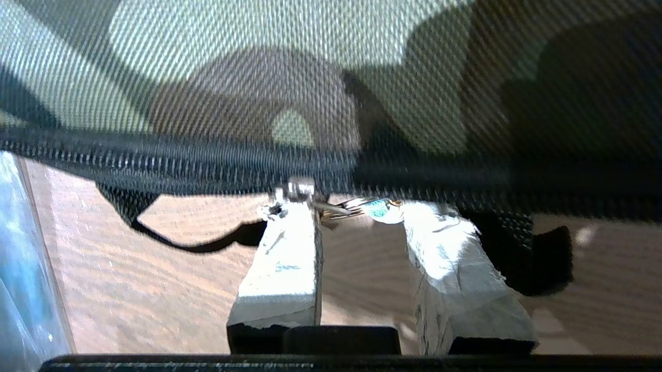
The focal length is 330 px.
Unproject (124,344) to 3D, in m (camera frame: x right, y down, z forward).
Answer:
(-0.244, 0.185, 0.390)

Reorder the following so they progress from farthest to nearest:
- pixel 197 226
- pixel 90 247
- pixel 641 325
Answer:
pixel 90 247 > pixel 197 226 > pixel 641 325

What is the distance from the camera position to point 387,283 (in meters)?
0.264

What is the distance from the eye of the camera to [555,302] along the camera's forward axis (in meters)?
0.226

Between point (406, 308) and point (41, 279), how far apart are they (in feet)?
1.392

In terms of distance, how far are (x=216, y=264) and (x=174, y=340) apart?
119mm

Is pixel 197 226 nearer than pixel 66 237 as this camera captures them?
Yes

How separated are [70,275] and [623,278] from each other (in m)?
0.534

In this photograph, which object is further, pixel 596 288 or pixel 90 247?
pixel 90 247

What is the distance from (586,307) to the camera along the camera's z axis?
22.0 cm

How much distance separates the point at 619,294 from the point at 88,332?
21.17 inches

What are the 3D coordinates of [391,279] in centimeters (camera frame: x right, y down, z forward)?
(4.7, 7.2, 26.2)

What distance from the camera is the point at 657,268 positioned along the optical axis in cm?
20.2

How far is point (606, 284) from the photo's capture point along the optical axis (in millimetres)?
213

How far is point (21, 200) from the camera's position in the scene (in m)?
0.372

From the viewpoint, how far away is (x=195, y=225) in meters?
0.316

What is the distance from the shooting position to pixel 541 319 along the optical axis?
0.230 m

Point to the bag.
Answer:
(310, 78)
